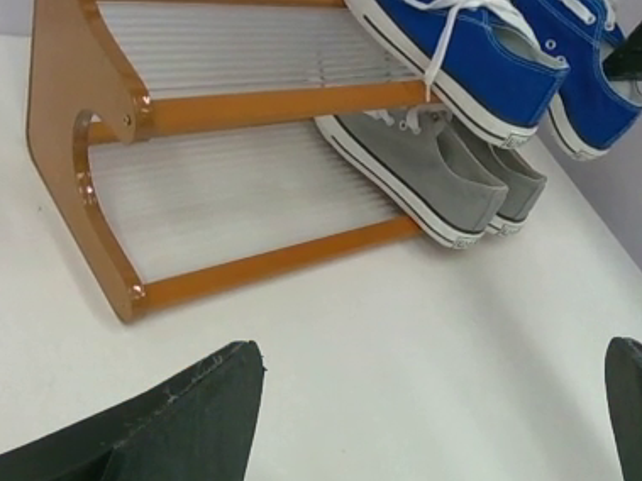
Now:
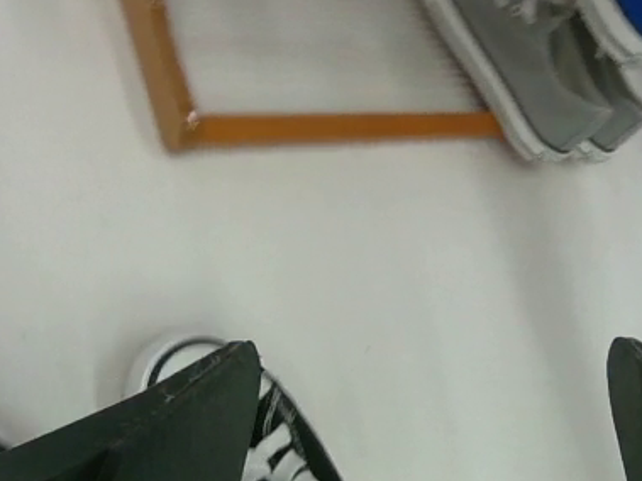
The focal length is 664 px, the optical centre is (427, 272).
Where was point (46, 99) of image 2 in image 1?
[8, 305]
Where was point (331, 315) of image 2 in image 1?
[302, 429]
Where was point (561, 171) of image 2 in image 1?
[485, 248]
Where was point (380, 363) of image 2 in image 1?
[357, 461]
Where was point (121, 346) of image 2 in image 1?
out of view
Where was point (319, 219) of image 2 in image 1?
[273, 347]
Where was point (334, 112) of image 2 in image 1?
[266, 251]
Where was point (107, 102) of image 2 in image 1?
[62, 294]
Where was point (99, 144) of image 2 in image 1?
[62, 332]
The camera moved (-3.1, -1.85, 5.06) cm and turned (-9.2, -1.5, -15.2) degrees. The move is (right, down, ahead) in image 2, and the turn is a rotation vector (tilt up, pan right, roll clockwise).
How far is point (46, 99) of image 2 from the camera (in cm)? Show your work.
In image 1: (8, 305)
Lens distortion: small
Corrected for the turn = (8, 305) rotated by (9.2, 1.5, 15.2) degrees = (45, 90)
Disparity in y = 90 − 99 = -9 px, too small to triangulate
Depth by eye ≈ 39.0 cm
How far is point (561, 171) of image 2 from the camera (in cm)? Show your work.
In image 1: (485, 248)
Lens distortion: small
Corrected for the turn = (485, 248) rotated by (9.2, 1.5, 15.2) degrees = (522, 160)
Disparity in x = 522 − 561 = -39 px
Pixels from centre = 522 − 427 = 95 px
Depth = (focal length × move right − pixels from centre × move ahead) ÷ disparity = (664 × (-3.1) − 95 × 5.06) ÷ (-39) = (-2058.4 − 480.7) ÷ (-39) = -2539.1 ÷ (-39) = 65.1 cm
